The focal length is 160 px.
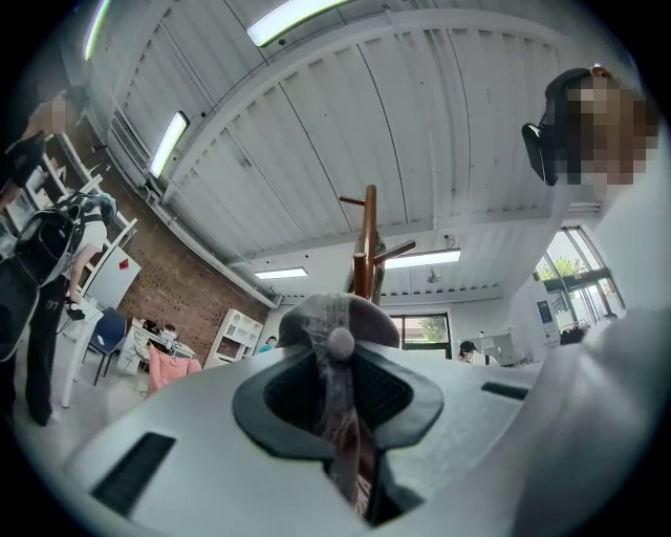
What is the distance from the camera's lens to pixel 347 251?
2.432m

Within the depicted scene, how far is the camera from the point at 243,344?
3155 millimetres

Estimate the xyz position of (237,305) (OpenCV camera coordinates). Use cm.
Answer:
(-239.8, 93.3, 344.8)

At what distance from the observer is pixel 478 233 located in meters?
1.702

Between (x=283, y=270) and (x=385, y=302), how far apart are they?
2262mm

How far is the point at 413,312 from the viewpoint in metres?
3.208

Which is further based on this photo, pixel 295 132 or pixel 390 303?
pixel 390 303

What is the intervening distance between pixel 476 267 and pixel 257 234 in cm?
385.6

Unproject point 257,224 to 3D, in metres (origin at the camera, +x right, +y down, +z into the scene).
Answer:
(-1.269, -0.692, 2.366)

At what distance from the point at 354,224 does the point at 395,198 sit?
624 mm

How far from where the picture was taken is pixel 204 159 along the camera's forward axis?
58.98 inches

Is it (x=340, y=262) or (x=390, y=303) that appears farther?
(x=390, y=303)

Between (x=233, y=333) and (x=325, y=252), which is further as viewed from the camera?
(x=233, y=333)

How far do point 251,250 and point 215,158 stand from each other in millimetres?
1819

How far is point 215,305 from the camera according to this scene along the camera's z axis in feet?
9.721

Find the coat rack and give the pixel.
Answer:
[367, 253]

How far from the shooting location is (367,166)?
1413mm

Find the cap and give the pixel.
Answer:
(316, 315)

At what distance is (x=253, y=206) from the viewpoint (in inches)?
81.27
